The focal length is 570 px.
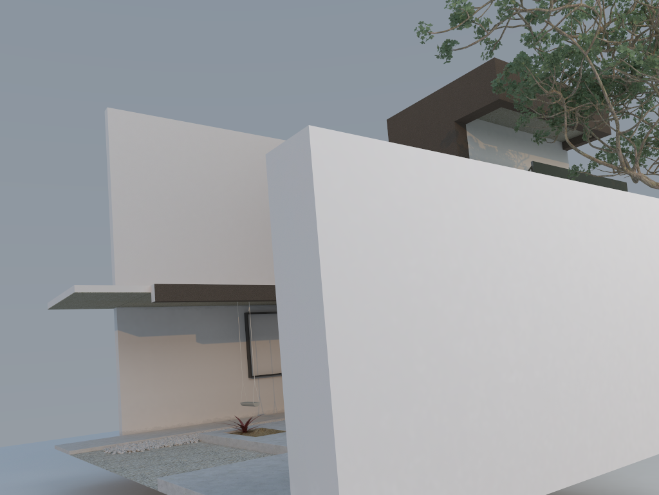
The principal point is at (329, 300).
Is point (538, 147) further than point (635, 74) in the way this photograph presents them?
Yes

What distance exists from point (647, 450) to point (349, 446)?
10.6 ft

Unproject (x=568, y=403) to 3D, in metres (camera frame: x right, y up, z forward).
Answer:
(1.79, -0.76, 4.26)

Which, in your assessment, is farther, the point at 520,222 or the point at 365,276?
the point at 520,222

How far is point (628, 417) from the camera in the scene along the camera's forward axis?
4.74m

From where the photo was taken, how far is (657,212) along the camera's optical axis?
5549 mm

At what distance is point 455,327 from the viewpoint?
3.64 m

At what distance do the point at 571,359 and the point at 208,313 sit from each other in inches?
304

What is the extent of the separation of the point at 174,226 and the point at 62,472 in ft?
16.6

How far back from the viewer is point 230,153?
11.6m

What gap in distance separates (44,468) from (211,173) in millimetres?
6750

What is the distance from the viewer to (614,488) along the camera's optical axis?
636 cm

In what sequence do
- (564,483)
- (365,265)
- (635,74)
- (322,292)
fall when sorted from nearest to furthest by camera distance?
1. (322,292)
2. (365,265)
3. (564,483)
4. (635,74)

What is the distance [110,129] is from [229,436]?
6.02m

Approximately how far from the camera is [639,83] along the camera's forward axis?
757 centimetres

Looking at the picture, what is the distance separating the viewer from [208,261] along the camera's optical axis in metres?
11.0

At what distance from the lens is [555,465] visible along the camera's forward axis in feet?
13.3

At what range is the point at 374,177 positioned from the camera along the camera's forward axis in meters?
3.39

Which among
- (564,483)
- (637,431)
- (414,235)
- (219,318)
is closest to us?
(414,235)

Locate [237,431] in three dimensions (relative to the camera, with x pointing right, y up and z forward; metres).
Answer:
(-1.37, -1.94, 8.46)

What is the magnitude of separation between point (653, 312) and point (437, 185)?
2.87 meters

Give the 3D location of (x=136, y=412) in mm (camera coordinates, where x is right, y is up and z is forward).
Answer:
(-3335, -1915, 9830)

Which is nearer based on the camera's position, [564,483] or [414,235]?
[414,235]
